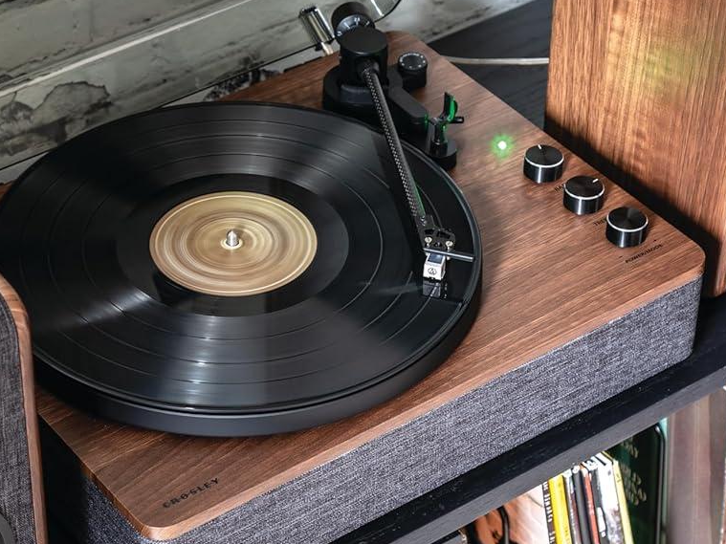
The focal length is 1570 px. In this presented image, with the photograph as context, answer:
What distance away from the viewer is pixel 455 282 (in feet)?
3.59

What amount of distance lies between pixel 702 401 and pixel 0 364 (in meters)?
0.71

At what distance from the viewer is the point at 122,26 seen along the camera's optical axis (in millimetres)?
1203

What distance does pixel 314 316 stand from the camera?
3.49 feet

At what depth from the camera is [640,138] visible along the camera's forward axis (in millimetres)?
1224

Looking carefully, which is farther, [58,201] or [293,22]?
[293,22]

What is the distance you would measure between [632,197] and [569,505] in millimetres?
270

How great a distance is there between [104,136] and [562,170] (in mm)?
358

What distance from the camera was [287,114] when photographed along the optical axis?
124 centimetres

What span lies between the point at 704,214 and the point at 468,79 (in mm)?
253

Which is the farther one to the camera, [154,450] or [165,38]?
[165,38]

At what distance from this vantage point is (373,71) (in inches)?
49.4

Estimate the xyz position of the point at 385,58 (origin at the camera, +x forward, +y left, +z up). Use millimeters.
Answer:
(1275, -18, 173)

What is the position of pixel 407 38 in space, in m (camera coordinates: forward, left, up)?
(1.40, -0.04, 0.21)

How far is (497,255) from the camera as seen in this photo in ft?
3.83

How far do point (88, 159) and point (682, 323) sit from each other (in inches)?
18.2

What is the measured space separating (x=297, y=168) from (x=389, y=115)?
0.08 m

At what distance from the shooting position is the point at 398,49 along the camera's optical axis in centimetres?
139

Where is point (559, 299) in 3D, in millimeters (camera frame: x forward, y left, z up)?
(1126, -140, -20)

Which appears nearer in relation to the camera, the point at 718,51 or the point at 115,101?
the point at 718,51

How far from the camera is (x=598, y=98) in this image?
4.10 ft
